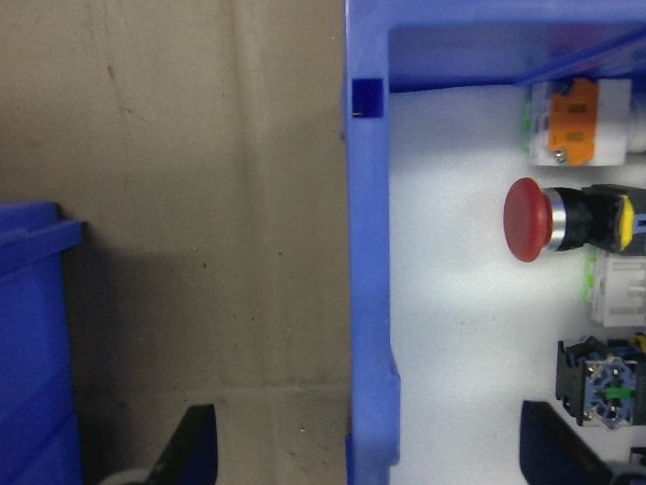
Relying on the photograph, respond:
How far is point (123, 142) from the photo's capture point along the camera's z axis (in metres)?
0.269

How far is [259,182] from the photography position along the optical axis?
271 millimetres

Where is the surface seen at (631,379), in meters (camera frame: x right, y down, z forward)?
(0.140, 0.062, 0.224)

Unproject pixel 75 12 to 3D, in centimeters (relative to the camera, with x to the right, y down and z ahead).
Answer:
(-12.8, -11.9, 25.6)

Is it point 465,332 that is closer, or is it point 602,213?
point 602,213

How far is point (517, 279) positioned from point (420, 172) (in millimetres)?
75

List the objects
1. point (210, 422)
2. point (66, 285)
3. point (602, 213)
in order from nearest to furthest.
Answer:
point (210, 422) < point (602, 213) < point (66, 285)

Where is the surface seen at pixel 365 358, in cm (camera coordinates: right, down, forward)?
(1.2, 3.4, 14.4)

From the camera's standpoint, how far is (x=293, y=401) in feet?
0.966

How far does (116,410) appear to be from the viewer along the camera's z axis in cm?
29.9

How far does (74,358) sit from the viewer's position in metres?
0.293

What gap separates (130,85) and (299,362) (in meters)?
0.178

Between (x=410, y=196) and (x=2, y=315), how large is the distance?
0.642 ft

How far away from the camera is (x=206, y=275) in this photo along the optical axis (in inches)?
11.08

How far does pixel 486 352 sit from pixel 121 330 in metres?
0.205

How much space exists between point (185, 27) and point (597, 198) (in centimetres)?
21.6

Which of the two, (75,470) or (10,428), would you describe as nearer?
(10,428)

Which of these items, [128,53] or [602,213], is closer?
[602,213]

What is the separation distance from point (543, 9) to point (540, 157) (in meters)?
0.105

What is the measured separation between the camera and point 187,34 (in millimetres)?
257

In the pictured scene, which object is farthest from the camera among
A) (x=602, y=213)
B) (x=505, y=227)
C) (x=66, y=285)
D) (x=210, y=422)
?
(x=66, y=285)

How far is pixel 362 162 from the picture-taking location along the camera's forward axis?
133 millimetres

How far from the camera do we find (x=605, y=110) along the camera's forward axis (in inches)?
8.37
